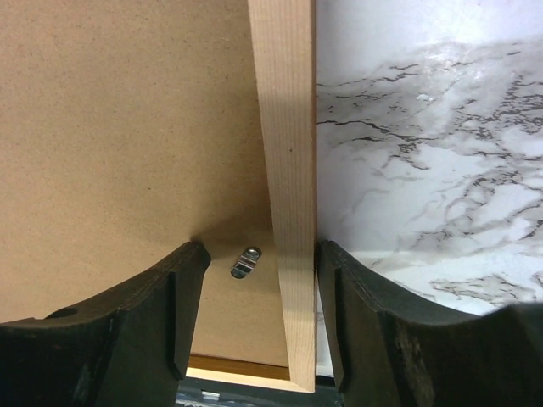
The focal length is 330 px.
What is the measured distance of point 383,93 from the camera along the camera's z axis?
0.343 feet

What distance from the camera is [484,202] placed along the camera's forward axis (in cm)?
12.4

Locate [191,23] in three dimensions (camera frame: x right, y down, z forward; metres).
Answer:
(-0.023, -0.052, 0.094)

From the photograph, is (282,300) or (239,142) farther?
(282,300)

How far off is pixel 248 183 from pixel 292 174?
0.022 m

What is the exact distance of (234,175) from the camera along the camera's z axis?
0.126 m

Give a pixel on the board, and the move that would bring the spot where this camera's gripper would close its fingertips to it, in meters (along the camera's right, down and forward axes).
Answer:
[119,119], offset (-0.049, -0.050, -0.031)

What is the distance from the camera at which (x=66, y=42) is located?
0.340ft

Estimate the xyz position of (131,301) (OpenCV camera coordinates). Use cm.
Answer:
(-3.5, 2.4, 8.2)

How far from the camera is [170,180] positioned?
0.132m

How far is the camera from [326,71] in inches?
4.06

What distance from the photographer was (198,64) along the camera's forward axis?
3.99 inches

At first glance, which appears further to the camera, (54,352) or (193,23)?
(193,23)

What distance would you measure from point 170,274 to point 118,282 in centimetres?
9.7

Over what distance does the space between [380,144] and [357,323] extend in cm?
6.3

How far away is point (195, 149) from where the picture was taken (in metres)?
0.121

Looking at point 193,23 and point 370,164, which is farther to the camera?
point 370,164
